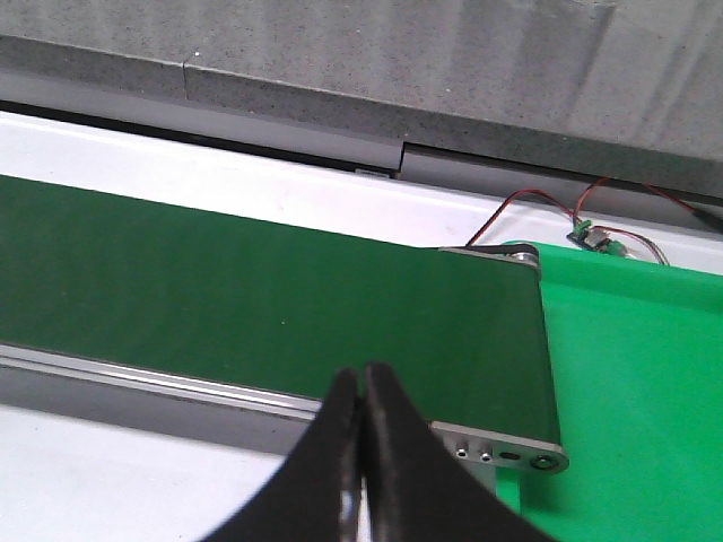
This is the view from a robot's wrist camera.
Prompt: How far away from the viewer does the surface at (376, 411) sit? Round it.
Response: roughly 4 inches

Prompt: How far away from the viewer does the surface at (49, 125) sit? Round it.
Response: roughly 24 inches

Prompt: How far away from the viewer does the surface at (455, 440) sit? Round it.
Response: roughly 12 inches

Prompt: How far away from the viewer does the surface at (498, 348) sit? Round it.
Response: roughly 14 inches

